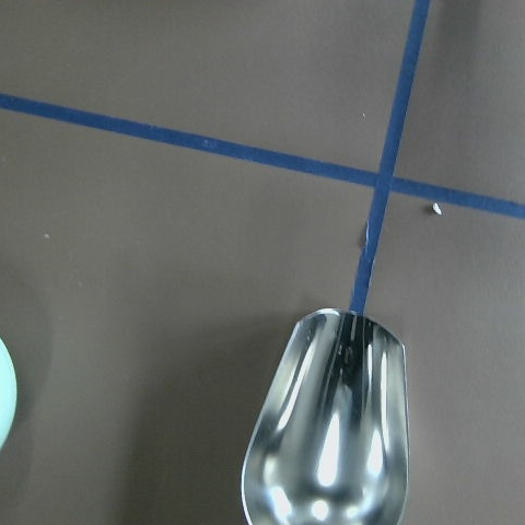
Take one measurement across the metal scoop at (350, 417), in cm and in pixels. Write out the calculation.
Actual size ≈ 9.4 cm
Edge pixels: (259, 417), (406, 417)
Size in pixels = 406 - 259 = 147 px
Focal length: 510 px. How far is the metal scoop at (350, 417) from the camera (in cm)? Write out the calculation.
Depth = focal length × actual size / size in pixels = 510 × 9.4 / 147 = 32.6 cm
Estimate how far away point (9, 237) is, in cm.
34.3
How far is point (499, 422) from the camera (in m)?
0.333
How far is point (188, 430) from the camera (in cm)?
33.6
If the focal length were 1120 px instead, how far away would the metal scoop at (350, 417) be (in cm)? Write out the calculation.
Depth = focal length × actual size / size in pixels = 1120 × 9.4 / 147 = 71.6 cm
